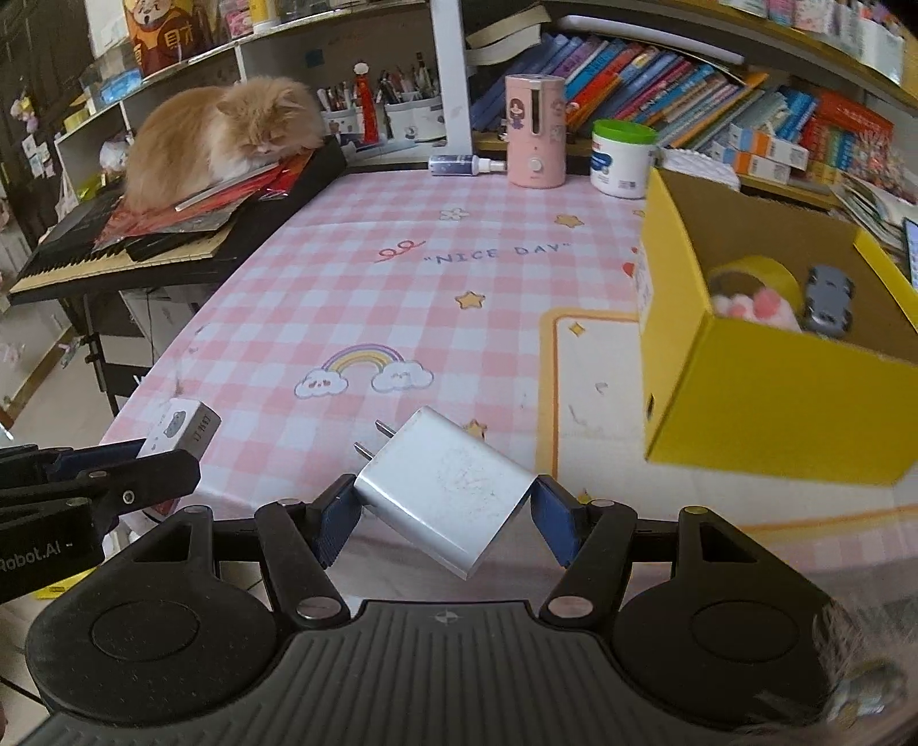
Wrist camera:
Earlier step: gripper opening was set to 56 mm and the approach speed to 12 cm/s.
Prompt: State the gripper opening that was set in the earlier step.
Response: 56 mm

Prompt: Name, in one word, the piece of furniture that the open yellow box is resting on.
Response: Table

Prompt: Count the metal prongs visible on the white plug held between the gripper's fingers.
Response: There are two metal prongs visible.

Prompt: In this picture, how far from the camera is the yellow box at pixel (774,403) (metres)? Format: JSON
Response: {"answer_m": 0.182}

Prompt: Estimate the white charger at pixel (453,494)'s real width, not how big it looks in the image. Measure in metres. Format: JSON
Response: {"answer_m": 0.044}

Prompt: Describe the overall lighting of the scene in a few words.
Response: Fairly even indoor lighting

